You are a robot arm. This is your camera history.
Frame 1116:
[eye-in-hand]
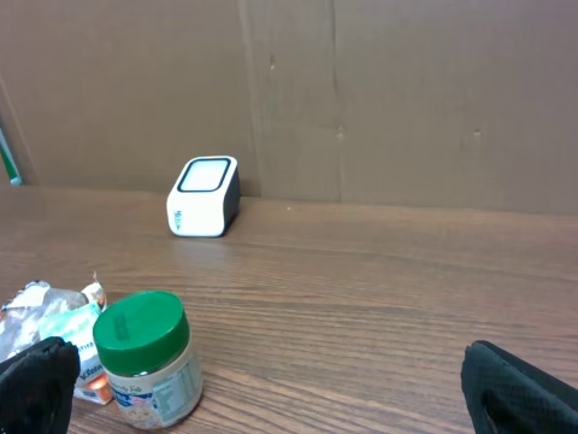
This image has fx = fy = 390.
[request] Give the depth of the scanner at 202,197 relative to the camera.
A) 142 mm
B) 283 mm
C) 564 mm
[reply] C) 564 mm
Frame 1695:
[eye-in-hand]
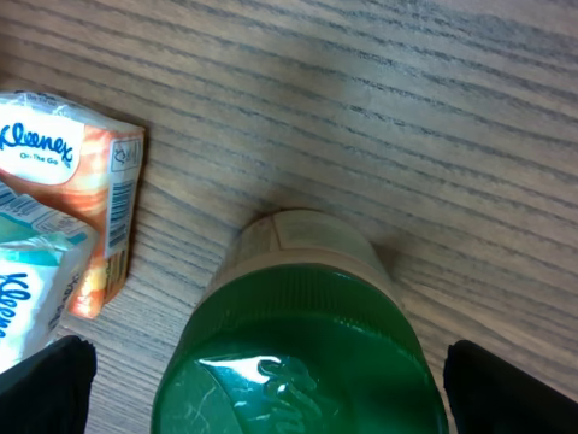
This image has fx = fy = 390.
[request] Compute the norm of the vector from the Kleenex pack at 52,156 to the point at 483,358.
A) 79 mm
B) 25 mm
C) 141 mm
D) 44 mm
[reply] C) 141 mm
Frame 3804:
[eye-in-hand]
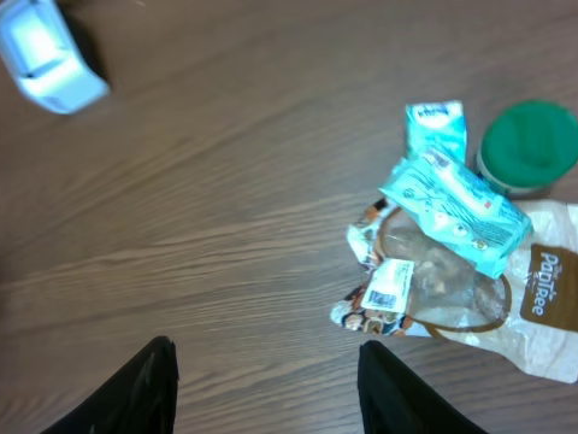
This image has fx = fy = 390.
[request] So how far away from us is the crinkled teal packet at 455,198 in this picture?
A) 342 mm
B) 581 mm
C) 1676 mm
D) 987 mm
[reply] A) 342 mm
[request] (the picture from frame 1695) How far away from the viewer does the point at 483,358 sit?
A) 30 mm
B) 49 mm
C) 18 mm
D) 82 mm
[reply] D) 82 mm
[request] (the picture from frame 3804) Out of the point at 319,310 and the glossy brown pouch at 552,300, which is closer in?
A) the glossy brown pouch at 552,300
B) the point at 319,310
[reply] A) the glossy brown pouch at 552,300
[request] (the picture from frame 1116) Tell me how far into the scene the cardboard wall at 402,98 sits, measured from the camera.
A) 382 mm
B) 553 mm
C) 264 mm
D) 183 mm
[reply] B) 553 mm
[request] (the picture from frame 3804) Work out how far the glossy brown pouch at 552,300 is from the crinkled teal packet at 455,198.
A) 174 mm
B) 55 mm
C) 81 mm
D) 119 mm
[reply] D) 119 mm
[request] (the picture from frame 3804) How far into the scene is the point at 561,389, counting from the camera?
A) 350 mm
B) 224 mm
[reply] A) 350 mm
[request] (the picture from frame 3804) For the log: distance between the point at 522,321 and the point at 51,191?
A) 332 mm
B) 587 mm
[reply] B) 587 mm
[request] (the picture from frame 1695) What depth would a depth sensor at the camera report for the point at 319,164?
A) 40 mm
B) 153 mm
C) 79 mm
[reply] B) 153 mm
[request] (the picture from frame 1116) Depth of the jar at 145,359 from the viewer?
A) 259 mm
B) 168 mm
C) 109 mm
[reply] A) 259 mm
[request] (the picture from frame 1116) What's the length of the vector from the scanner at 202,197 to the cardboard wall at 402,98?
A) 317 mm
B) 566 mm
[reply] A) 317 mm
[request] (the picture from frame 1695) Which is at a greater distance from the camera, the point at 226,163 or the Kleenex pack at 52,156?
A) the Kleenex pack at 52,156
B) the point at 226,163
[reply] B) the point at 226,163
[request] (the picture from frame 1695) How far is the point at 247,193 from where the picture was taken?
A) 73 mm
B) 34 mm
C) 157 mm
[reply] C) 157 mm
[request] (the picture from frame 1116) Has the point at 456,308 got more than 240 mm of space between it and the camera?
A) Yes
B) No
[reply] A) Yes
